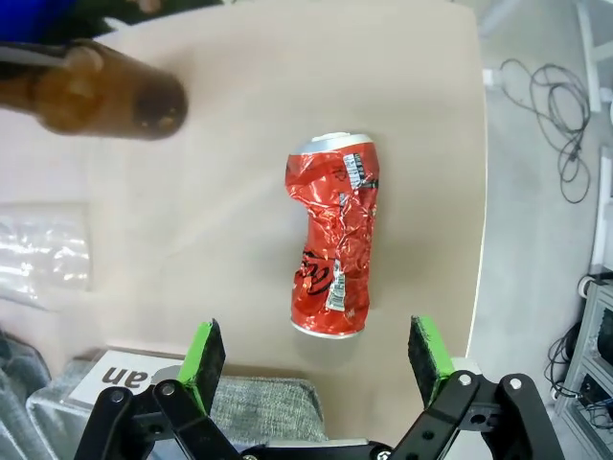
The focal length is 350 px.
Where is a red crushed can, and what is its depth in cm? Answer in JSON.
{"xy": [332, 174], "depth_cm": 19.6}
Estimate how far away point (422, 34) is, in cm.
21.2
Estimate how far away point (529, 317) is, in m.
1.123
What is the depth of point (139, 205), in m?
0.261
